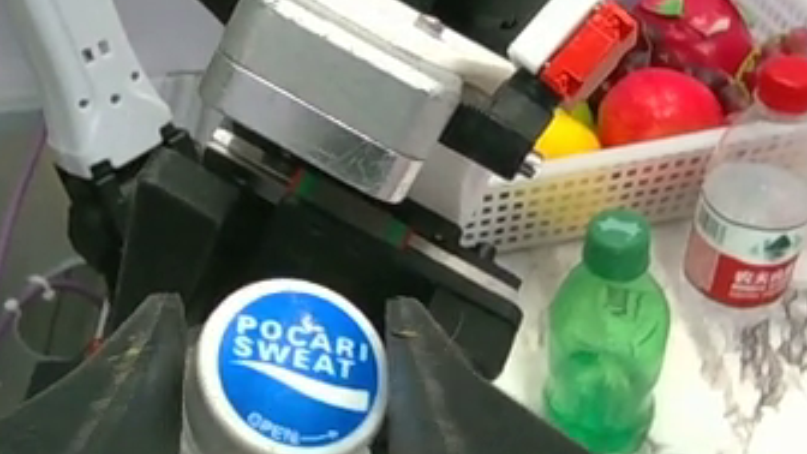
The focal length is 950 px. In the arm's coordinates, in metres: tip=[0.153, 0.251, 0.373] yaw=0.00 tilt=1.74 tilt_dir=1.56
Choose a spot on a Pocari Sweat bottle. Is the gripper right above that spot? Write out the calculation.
Pocari Sweat bottle: at (284, 378)
Where the gripper would land: (287, 317)
Error right in the picture ≈ 0.001 m
Error up in the picture ≈ -0.019 m
Picture right, in the arm's axes = (cos(yaw), sin(yaw)) = (cos(0.00), sin(0.00)) = (1.000, 0.000)
Picture up, in the arm's axes = (-sin(yaw), cos(yaw)) = (0.000, 1.000)
Move = error right · picture right + error up · picture up = 0.001 · (1.000, 0.000) + (-0.019) · (0.000, 1.000) = (0.001, -0.019) m
Target = tip + move = (0.153, 0.251) + (0.001, -0.019) = (0.154, 0.232) m
Length of the move = √(0.001² + (-0.019)²) = 0.019 m
Lined up (within 0.02 m)? 0.019 < 0.02, so yes
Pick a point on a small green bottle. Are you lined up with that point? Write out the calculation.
Small green bottle: at (611, 318)
Where the gripper would land: (287, 317)
Error right in the picture ≈ 0.128 m
Error up in the picture ≈ 0.208 m
Picture right, in the arm's axes = (cos(yaw), sin(yaw)) = (cos(0.00), sin(0.00)) = (1.000, 0.000)
Picture up, in the arm's axes = (-sin(yaw), cos(yaw)) = (0.000, 1.000)
Move = error right · picture right + error up · picture up = 0.128 · (1.000, 0.000) + 0.208 · (0.000, 1.000) = (0.128, 0.208) m
Target = tip + move = (0.153, 0.251) + (0.128, 0.208) = (0.281, 0.459) m
Length of the move = √(0.128² + 0.208²) = 0.244 m
Lined up (within 0.02 m)? 0.244 ≥ 0.02, so no
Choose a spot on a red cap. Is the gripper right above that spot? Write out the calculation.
Red cap: at (791, 80)
Where the gripper would land: (287, 317)
Error right in the picture ≈ 0.238 m
Error up in the picture ≈ 0.308 m
Picture right, in the arm's axes = (cos(yaw), sin(yaw)) = (cos(0.00), sin(0.00)) = (1.000, 0.000)
Picture up, in the arm's axes = (-sin(yaw), cos(yaw)) = (0.000, 1.000)
Move = error right · picture right + error up · picture up = 0.238 · (1.000, 0.000) + 0.308 · (0.000, 1.000) = (0.238, 0.308) m
Target = tip + move = (0.153, 0.251) + (0.238, 0.308) = (0.391, 0.559) m
Length of the move = √(0.238² + 0.308²) = 0.389 m
Lined up (within 0.02 m)? 0.389 ≥ 0.02, so no
